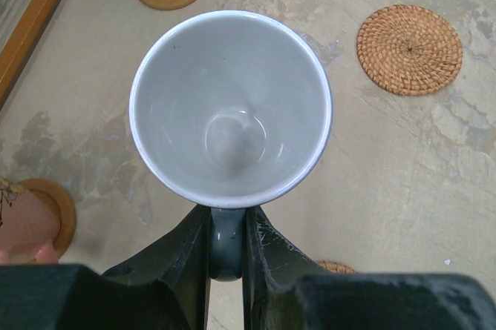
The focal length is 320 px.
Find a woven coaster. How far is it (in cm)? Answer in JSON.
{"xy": [408, 40], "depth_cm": 33.1}
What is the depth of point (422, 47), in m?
0.328
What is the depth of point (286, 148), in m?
0.136
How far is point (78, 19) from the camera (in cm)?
36.3
